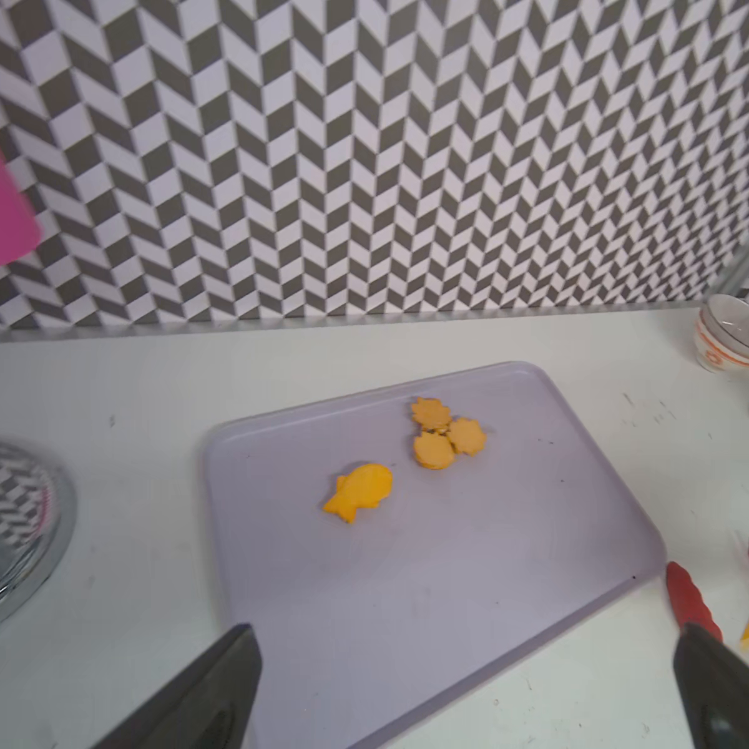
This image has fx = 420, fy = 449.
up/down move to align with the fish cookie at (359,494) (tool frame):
Down by 15.6 cm.
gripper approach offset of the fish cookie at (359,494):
23.1 cm.
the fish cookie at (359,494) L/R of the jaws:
Left.
